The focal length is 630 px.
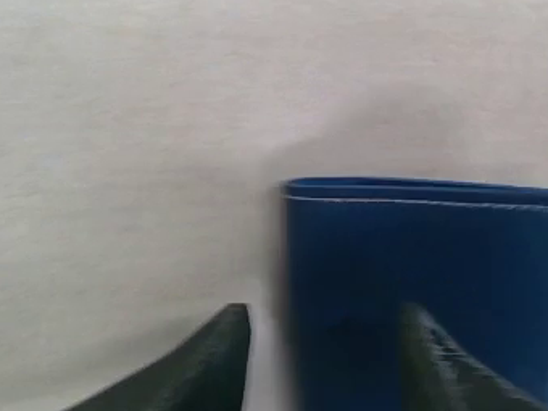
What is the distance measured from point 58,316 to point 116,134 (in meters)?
0.047

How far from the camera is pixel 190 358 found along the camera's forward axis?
107 millimetres

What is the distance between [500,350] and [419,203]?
0.138 ft

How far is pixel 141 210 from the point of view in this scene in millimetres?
162

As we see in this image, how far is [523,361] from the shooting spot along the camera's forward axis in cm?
14.7

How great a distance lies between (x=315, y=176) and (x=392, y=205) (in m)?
0.031

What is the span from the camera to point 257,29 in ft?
0.530

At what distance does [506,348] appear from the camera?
14.9 cm

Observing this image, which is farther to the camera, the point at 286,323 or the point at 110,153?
the point at 286,323

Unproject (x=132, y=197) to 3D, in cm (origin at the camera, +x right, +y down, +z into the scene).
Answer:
(-3.4, -0.2, 16.1)

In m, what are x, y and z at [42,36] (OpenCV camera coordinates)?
(-0.051, -0.038, 0.148)

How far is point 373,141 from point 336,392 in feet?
0.231

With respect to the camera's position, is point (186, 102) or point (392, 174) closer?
point (186, 102)

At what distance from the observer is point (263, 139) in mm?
168

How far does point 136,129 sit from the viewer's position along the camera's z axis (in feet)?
0.518

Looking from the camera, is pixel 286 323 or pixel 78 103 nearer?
pixel 78 103

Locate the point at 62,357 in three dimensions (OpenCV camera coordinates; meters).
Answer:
(-0.052, 0.038, 0.164)

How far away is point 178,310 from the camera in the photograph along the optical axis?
0.171m

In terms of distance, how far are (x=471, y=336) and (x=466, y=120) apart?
6.8 cm

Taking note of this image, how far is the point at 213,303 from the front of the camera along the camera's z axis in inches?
6.82

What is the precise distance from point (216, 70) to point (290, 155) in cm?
3.0
